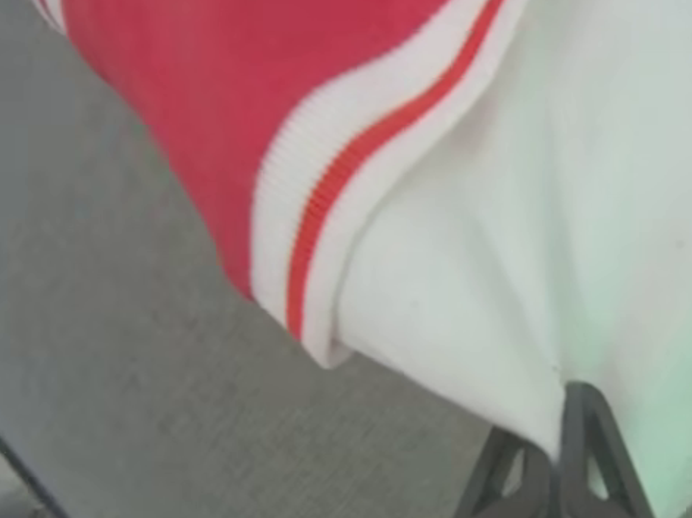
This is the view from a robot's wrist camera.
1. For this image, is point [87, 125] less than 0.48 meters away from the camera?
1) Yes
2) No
1) Yes
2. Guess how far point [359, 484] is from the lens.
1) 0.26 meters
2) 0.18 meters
2) 0.18 meters
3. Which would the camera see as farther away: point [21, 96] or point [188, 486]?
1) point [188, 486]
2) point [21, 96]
2) point [21, 96]
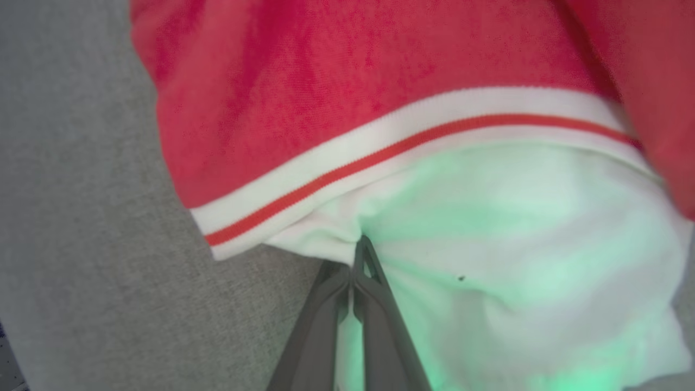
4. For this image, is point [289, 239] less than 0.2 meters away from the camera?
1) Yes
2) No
1) Yes
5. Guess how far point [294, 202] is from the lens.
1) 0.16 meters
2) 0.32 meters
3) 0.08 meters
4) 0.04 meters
3) 0.08 meters
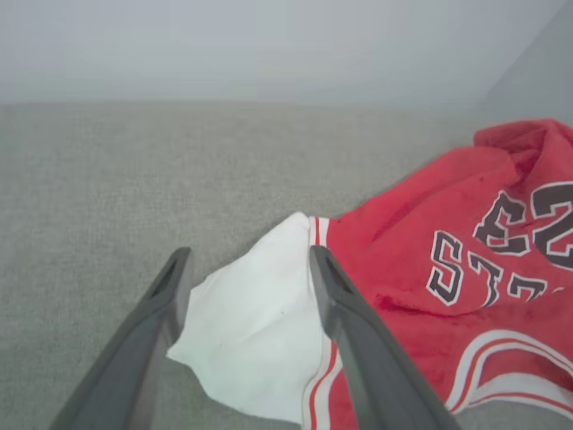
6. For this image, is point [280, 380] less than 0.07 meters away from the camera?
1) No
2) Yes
1) No
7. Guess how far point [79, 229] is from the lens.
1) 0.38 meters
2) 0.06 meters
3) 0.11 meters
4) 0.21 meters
4) 0.21 meters
